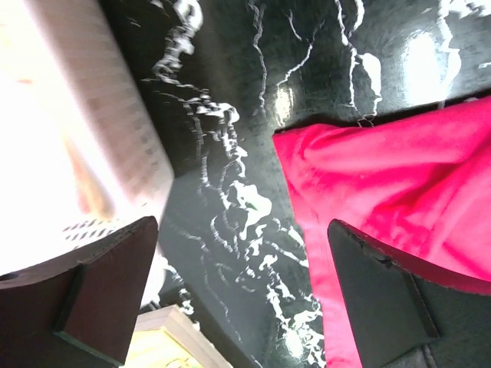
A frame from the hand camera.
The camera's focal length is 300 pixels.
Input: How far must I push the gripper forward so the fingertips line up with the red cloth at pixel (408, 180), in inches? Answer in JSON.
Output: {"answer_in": 1.9}
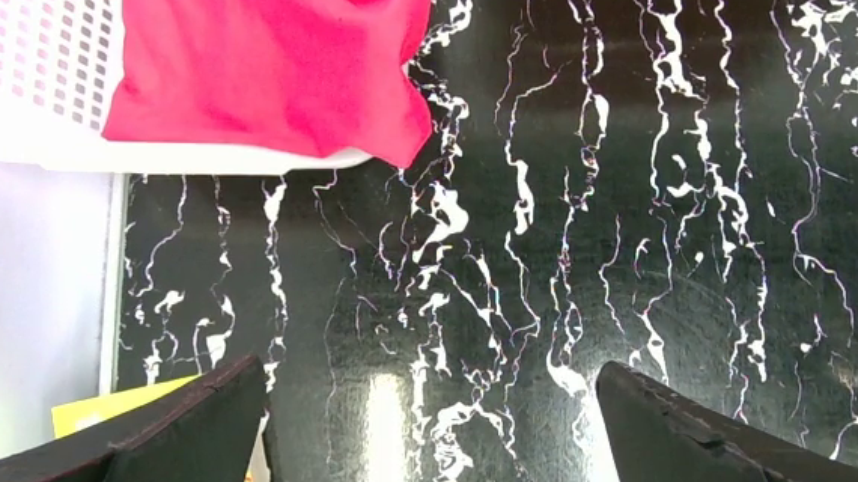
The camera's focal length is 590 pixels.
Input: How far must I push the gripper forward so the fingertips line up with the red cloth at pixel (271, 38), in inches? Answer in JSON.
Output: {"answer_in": 8.4}
